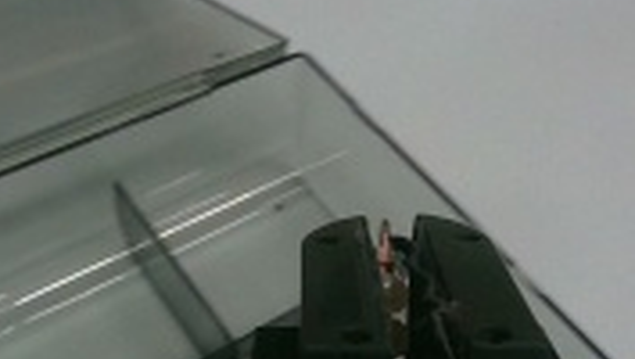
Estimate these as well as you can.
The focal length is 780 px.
How far is the spot at 152,350 to the spot at 134,70 (meters)? A rough figure will do. Return JSON.
Answer: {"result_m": 0.11}
Has the spot at 95,224 got more than 0.51 meters of space between it and the camera? Return JSON.
Answer: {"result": false}
Estimate the camera's range to the spot at 163,102. (in meters) A rough figure will do. Return JSON.
Answer: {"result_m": 0.21}
The spot at 105,95 and the spot at 152,350: which is further from the camera? Return JSON.
Answer: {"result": "spot at 105,95"}
